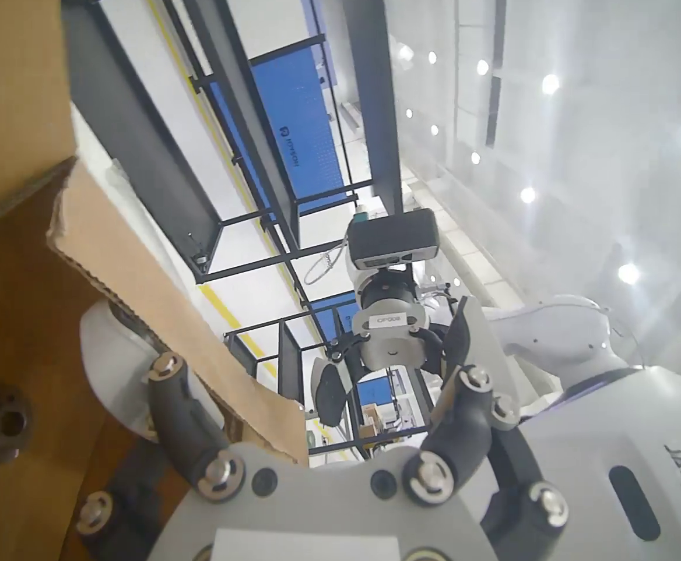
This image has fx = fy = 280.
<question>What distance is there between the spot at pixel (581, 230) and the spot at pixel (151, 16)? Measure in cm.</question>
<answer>585.1</answer>
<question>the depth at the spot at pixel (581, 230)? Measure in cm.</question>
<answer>439.1</answer>
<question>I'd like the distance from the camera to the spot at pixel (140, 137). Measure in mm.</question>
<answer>815</answer>
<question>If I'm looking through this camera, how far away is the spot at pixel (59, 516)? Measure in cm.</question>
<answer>17.2</answer>
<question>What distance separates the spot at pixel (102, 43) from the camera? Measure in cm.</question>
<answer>70.9</answer>
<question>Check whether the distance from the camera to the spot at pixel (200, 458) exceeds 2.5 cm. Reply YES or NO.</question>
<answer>YES.</answer>
